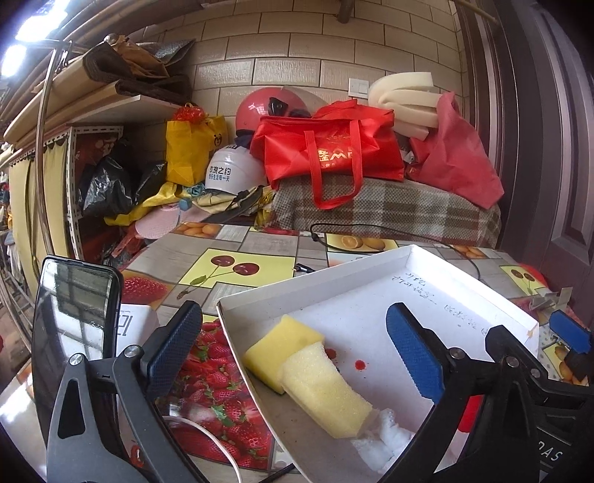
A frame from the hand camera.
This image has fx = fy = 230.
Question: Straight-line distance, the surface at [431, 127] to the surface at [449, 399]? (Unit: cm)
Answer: 76.1 cm

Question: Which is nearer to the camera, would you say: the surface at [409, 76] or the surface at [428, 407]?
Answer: the surface at [428, 407]

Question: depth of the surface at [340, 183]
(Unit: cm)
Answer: 53.8 cm

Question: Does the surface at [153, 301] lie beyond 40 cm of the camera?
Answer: no

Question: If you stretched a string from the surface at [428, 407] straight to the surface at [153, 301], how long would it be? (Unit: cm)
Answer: 30.9 cm

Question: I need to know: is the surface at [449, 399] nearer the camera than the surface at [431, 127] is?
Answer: yes

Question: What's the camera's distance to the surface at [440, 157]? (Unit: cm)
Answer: 50.0 cm

